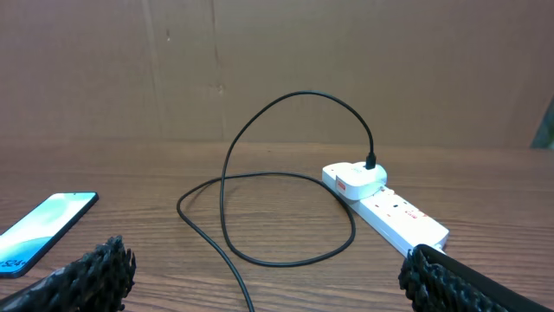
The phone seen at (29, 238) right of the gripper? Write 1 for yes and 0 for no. 0
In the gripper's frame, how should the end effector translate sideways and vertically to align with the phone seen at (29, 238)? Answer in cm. Left by 31.5 cm, down by 17.4 cm
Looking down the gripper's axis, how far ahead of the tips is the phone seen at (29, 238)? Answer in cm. Approximately 20.5 cm
